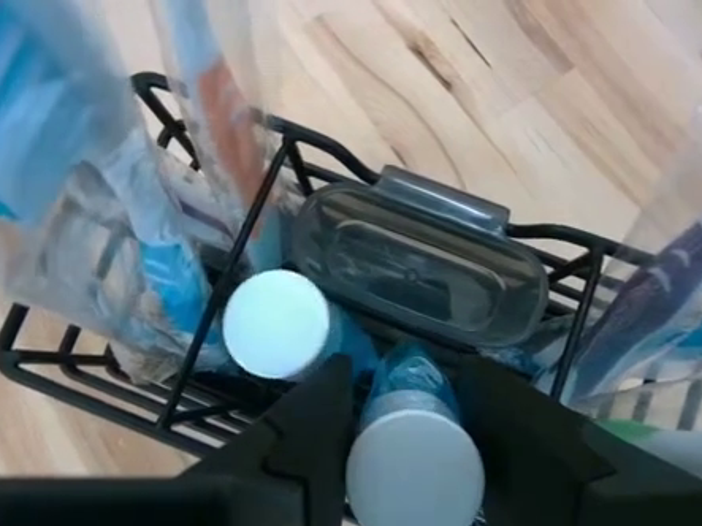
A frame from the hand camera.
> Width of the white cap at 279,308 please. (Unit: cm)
2.0
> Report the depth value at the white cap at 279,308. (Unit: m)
0.098
